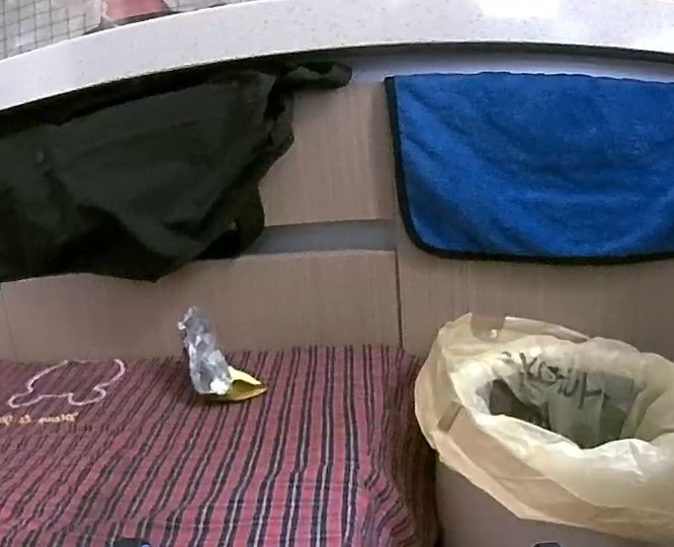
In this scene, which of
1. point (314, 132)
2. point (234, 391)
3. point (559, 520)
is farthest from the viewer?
point (314, 132)

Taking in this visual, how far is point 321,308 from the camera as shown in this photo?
602 millimetres

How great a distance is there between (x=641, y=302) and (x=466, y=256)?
18.6 centimetres

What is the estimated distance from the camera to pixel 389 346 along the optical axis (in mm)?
583

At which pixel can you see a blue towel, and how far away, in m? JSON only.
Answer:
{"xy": [578, 165], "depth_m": 0.531}

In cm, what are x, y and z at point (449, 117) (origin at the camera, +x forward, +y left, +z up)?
(53.8, -9.9, 14.1)

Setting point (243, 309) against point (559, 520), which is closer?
point (559, 520)

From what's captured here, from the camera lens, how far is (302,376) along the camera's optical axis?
0.542 meters

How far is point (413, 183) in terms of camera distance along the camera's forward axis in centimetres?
54.9

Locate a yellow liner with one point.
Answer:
(578, 448)

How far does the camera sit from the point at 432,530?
1.454 ft

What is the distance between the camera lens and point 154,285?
0.616 m

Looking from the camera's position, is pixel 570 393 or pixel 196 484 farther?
pixel 570 393

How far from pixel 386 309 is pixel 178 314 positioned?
0.210 meters

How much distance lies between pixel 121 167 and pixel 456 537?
0.433 meters

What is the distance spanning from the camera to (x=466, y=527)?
40.8 cm

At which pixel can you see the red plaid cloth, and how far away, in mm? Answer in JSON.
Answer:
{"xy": [31, 509], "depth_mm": 353}

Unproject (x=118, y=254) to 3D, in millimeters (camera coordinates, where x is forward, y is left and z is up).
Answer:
(579, 211, 23)

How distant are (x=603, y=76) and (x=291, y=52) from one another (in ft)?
0.922

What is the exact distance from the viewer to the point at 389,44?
518 millimetres

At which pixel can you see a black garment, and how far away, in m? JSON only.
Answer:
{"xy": [52, 195], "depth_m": 0.571}
